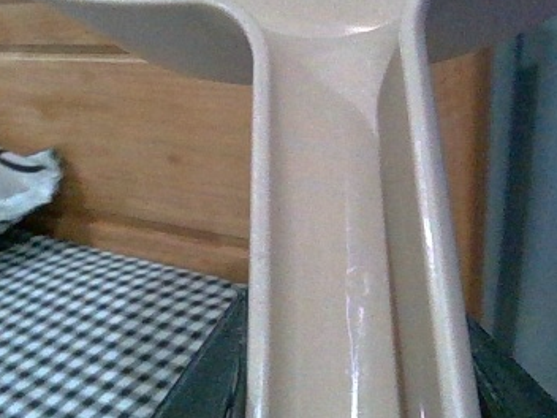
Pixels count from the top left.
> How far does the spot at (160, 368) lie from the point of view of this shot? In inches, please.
About 22.0 inches
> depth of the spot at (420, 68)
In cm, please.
About 9.7 centimetres
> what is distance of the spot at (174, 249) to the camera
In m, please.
About 0.795 metres
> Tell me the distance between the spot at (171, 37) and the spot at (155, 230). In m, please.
About 0.683 metres
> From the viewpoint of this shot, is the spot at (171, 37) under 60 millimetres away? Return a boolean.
False
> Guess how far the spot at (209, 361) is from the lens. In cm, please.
About 8.1 centimetres
